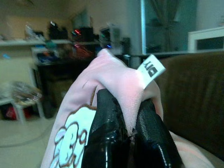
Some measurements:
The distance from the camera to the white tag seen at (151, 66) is 8 centimetres.
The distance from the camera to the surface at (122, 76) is 8 centimetres.
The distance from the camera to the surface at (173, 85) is 65 centimetres.
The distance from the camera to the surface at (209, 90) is 52 centimetres.
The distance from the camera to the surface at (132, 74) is 8 centimetres.
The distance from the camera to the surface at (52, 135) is 17 centimetres.
